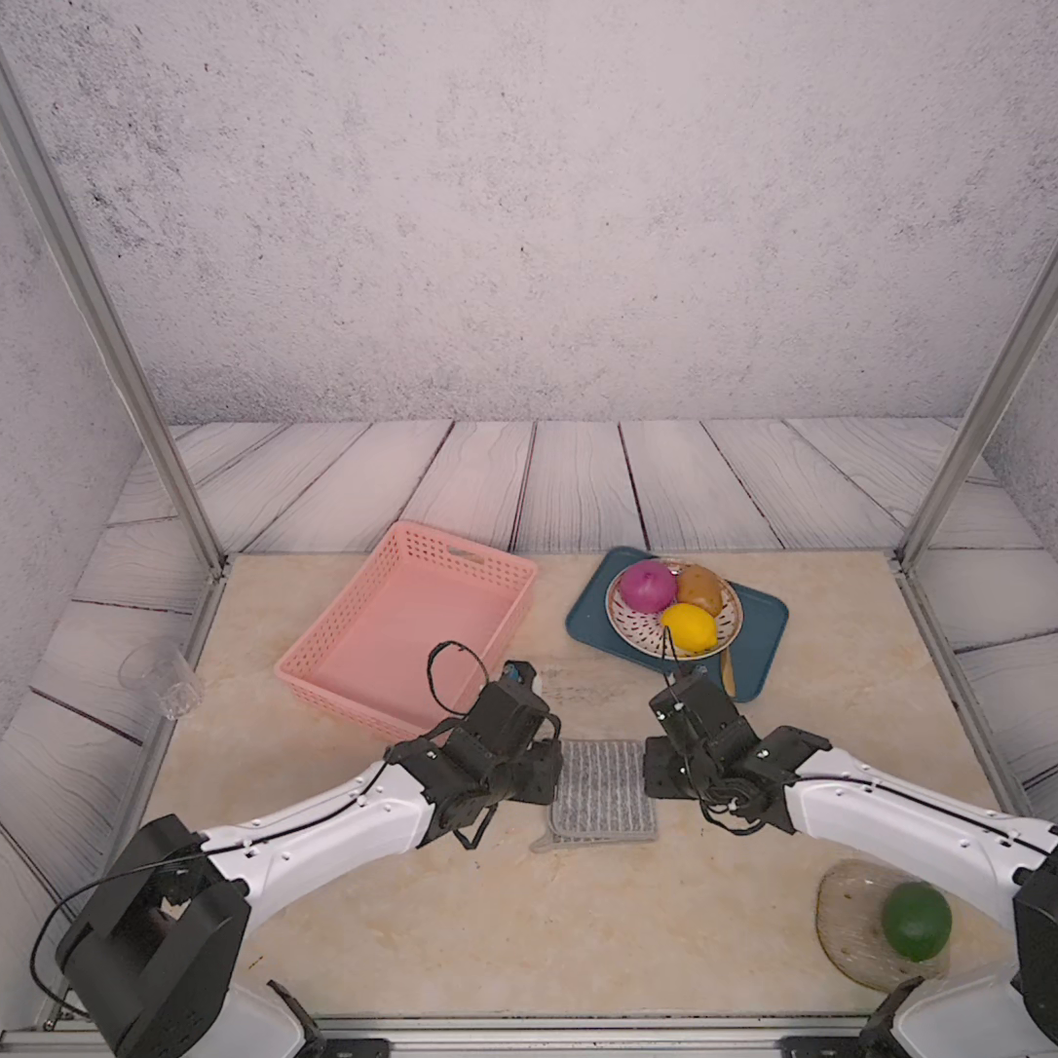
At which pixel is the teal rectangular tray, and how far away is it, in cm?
(589, 620), 114.3 cm
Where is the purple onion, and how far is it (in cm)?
(645, 586), 110.9 cm
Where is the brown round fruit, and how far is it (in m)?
(694, 583), 1.125 m
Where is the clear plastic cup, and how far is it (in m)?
(163, 671), 1.048 m
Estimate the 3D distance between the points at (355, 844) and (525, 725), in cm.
19.7
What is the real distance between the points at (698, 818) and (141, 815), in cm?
71.5
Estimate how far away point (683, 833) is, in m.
0.92
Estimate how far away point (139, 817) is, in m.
0.95
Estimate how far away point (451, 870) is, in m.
0.90
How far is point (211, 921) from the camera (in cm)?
42.5
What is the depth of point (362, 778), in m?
0.58
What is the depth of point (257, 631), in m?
1.15
